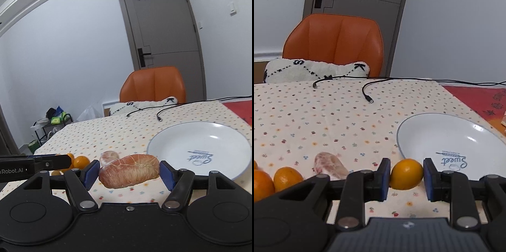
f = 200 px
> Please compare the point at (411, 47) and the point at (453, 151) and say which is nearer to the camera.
the point at (453, 151)
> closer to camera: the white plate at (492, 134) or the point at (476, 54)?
the white plate at (492, 134)
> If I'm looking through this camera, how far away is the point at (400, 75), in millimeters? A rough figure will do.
1780 mm
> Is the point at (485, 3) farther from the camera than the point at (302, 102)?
yes
